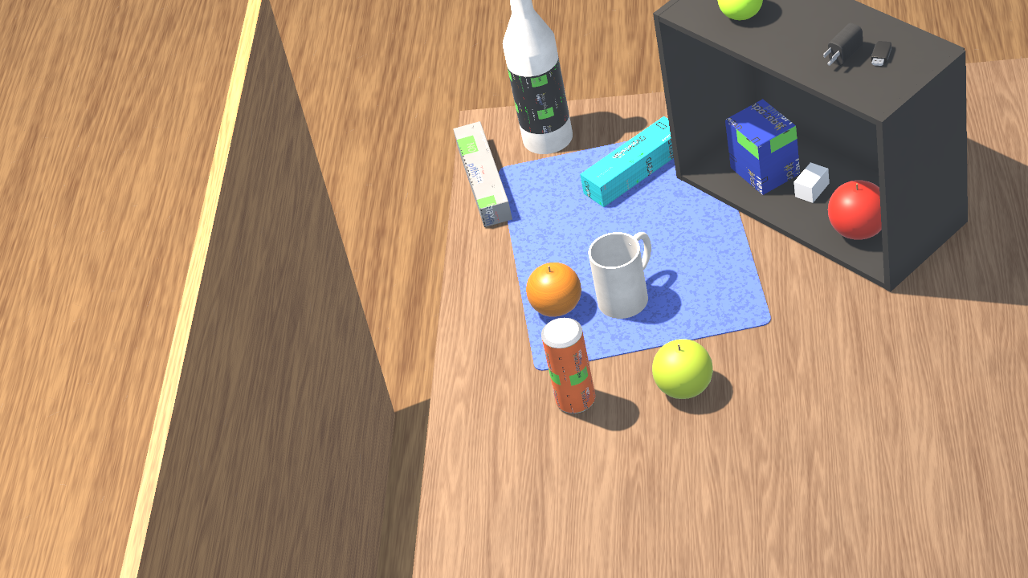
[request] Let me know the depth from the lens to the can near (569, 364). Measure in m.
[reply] About 2.67 m
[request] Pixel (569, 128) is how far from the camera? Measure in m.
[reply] About 3.11 m
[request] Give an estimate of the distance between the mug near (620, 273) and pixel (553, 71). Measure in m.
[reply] About 0.39 m
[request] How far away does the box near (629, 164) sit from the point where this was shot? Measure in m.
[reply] About 3.00 m
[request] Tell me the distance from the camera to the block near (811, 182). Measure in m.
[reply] About 2.91 m
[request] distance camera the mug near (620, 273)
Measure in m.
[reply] About 2.78 m
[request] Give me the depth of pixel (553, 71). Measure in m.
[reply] About 3.02 m
